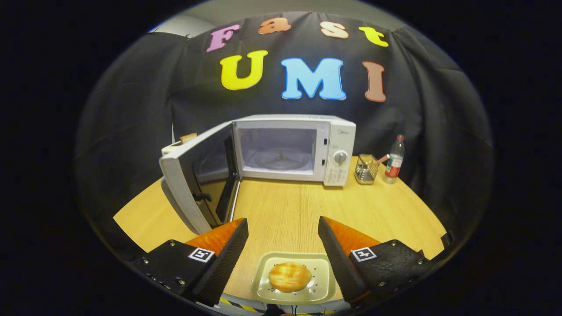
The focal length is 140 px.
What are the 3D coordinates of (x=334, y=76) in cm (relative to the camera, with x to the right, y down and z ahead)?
(27.3, -54.4, 61.2)

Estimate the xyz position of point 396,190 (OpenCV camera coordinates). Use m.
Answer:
(0.426, 0.117, 0.419)

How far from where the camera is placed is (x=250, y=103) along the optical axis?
0.753 m

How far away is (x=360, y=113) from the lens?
678 millimetres

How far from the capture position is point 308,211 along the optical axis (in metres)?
0.377

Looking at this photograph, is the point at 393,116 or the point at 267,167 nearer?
the point at 267,167

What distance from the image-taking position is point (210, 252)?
6.7 centimetres

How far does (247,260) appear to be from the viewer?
0.226 metres

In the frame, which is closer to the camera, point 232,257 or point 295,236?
point 232,257

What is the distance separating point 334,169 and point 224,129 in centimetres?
35.3

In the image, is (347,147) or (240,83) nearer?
(347,147)

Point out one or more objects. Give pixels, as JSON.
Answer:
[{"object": "plate", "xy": [263, 285]}, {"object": "bun", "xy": [290, 277]}, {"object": "microwave", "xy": [308, 149]}]

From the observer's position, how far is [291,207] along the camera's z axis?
39.0 cm

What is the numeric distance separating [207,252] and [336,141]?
0.411m

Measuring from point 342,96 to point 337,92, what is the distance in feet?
0.125

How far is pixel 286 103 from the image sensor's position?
2.413 feet

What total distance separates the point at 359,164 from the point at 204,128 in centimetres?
92.2

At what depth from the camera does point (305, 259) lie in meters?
0.224
